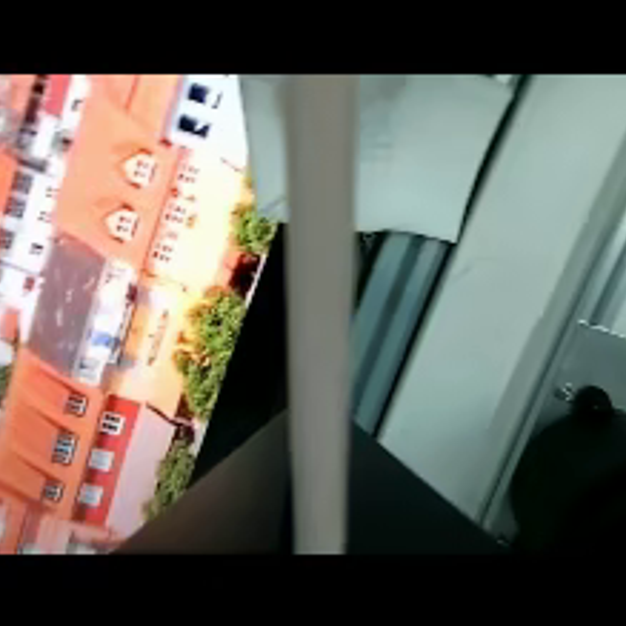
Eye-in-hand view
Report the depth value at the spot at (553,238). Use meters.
0.387 m.
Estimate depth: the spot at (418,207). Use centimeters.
38.2 cm.
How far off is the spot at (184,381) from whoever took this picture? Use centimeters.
40.2 cm.
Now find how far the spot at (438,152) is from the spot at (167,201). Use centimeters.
15.2 cm.
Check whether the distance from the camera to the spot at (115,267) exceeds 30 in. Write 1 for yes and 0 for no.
0
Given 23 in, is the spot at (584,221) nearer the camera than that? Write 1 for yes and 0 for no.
1
